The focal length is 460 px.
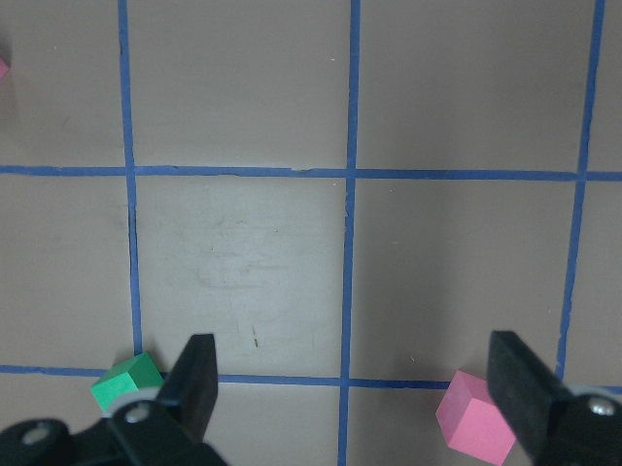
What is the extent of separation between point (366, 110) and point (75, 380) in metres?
0.457

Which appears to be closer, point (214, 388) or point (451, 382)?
point (214, 388)

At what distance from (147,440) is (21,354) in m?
0.553

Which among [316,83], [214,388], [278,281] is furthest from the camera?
[278,281]

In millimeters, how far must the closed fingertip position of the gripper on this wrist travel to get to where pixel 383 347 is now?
370

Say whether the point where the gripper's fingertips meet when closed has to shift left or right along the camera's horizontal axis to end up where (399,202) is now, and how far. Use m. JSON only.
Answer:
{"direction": "right", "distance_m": 0.075}

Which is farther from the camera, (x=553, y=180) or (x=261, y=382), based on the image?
(x=261, y=382)

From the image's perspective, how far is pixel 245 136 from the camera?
0.479 m

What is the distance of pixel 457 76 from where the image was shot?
0.461 m

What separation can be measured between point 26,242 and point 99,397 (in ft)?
0.629

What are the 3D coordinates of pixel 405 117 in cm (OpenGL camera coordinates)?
(9.0, 11.7, -47.0)

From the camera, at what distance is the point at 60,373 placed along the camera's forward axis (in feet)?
1.752

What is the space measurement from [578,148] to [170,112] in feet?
1.398

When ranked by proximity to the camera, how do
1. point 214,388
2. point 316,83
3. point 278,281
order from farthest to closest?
point 278,281 > point 316,83 > point 214,388

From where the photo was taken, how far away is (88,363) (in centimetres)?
53.1

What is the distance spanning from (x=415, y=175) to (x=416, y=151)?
0.024 metres

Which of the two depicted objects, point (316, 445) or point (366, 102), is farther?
point (316, 445)

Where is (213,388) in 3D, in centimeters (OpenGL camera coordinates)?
(-3.3, -4.9, -14.0)

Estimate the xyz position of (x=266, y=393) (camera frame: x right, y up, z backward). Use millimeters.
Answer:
(-61, -189, -527)

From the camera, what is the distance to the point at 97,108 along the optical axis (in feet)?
1.577

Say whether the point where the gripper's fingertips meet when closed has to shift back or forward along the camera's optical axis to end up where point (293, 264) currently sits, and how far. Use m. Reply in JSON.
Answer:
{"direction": "forward", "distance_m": 0.341}

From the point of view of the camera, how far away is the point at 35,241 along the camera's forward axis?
508mm

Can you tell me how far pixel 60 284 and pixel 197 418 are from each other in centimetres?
47.2

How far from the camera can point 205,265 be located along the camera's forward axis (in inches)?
19.87

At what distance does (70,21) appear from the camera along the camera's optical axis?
467 millimetres

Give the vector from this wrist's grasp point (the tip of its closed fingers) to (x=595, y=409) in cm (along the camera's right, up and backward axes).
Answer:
(4.8, 0.1, 6.2)

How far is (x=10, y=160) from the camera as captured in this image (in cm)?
49.4
